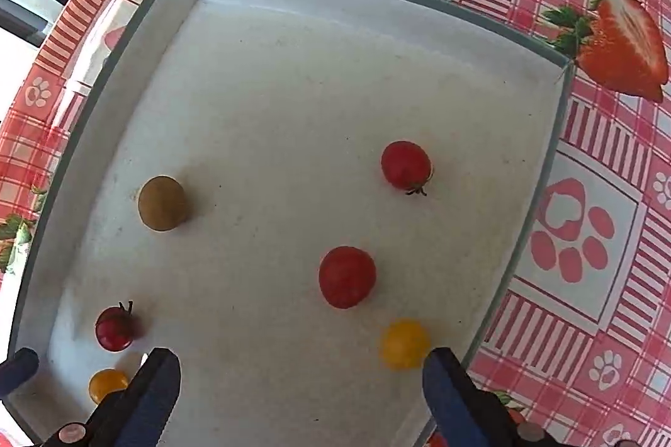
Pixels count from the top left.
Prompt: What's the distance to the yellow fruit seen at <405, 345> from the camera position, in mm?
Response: 144 mm.

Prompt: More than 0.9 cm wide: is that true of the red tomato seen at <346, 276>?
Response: Yep.

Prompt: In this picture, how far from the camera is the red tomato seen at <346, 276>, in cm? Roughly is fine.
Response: 14 cm.

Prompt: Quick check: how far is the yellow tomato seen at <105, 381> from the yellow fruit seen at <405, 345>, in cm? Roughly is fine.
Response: 15 cm.

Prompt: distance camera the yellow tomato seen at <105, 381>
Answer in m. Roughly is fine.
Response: 0.17 m.

